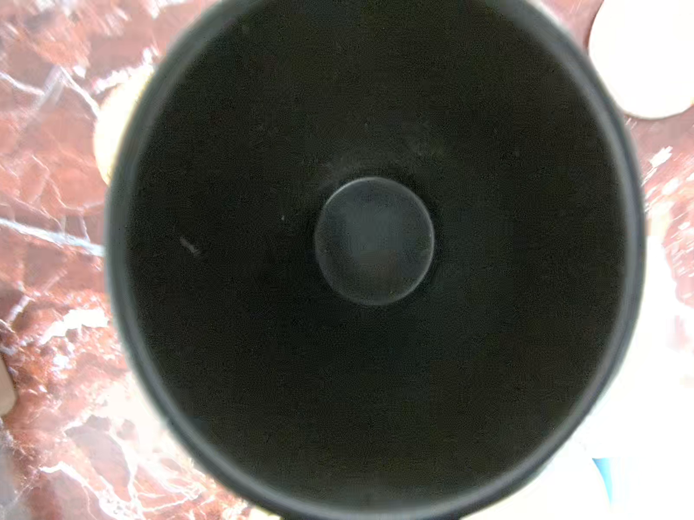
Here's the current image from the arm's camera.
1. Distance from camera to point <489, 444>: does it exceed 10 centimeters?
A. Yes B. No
B. No
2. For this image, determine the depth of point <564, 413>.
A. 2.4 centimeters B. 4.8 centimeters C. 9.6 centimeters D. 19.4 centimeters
B. 4.8 centimeters
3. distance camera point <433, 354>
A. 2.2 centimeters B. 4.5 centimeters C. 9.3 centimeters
C. 9.3 centimeters
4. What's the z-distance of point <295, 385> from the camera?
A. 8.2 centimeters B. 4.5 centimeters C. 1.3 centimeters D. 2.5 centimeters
A. 8.2 centimeters
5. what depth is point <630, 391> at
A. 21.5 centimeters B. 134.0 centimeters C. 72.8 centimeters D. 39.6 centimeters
A. 21.5 centimeters
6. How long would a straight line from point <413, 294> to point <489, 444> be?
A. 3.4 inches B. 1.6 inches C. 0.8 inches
A. 3.4 inches
